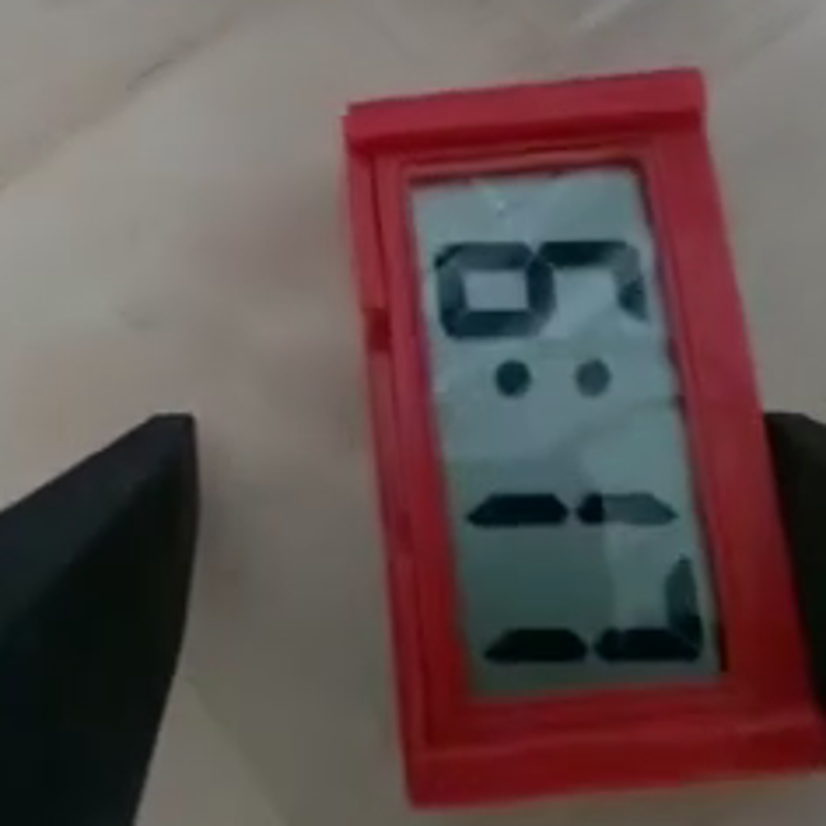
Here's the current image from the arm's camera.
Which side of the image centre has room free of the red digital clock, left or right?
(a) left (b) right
a
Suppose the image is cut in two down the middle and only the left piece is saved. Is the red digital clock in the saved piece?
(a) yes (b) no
b
